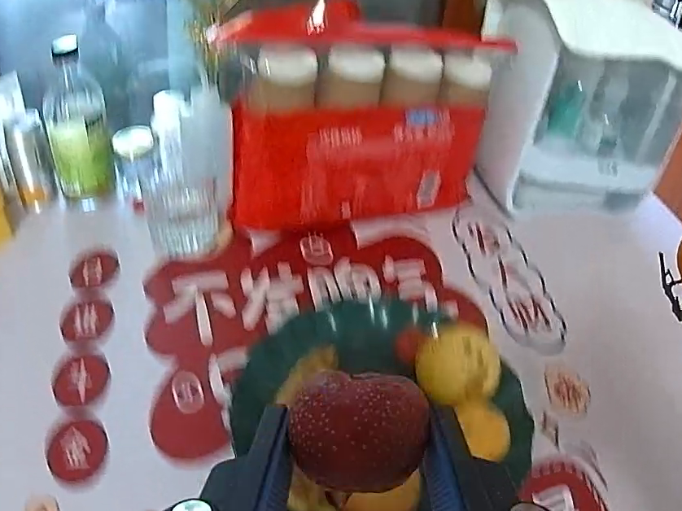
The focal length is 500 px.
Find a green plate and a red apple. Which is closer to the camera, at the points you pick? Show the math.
Green plate: pixel (360, 328), depth ~ 43.9 cm
Red apple: pixel (360, 431), depth ~ 10.3 cm
Depths: 10.3 < 43.9
Closer: red apple
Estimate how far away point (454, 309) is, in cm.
49.5
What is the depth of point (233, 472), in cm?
9.1
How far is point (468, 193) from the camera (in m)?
0.638
